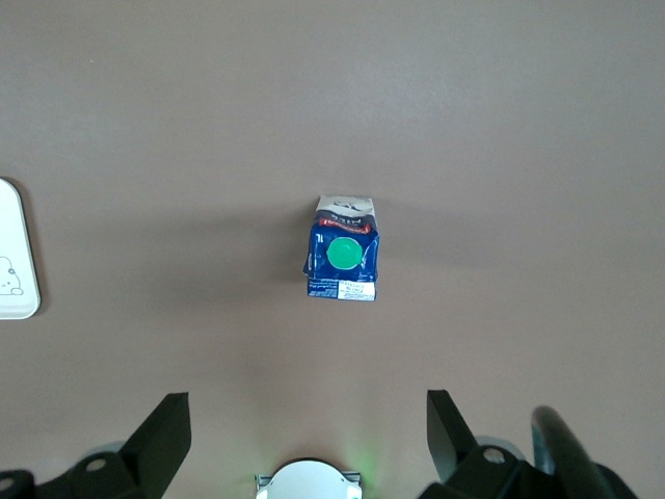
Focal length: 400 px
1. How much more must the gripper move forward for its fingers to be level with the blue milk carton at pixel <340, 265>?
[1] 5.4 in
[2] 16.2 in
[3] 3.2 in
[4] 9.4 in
[4] 9.4 in
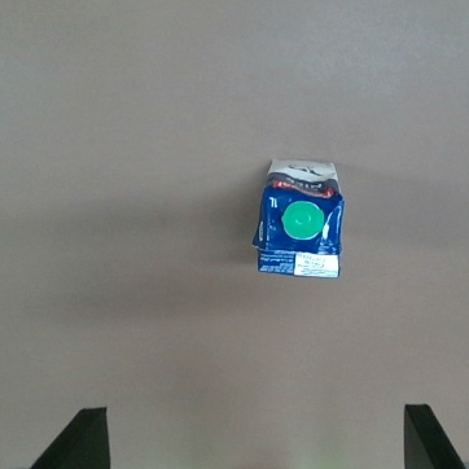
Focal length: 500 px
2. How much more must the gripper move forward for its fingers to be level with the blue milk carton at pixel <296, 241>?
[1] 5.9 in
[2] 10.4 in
[2] 10.4 in
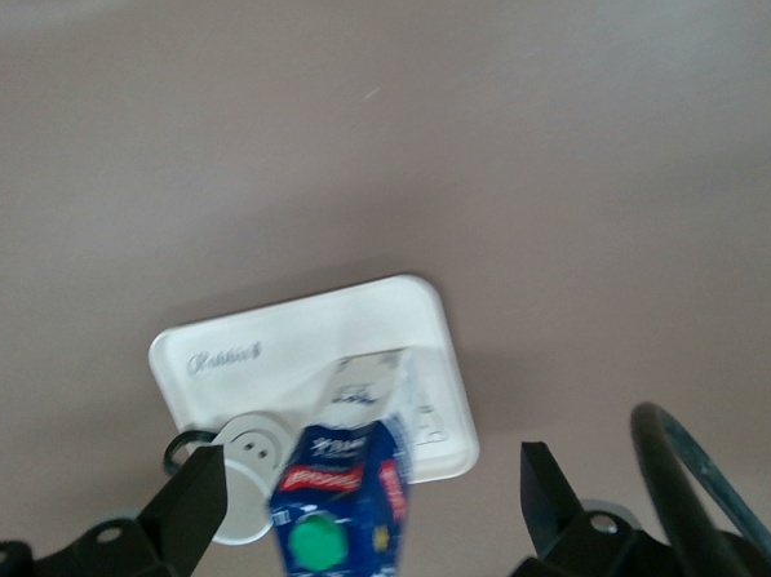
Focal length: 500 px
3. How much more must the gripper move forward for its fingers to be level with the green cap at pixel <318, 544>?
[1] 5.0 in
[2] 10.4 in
[1] 5.0 in
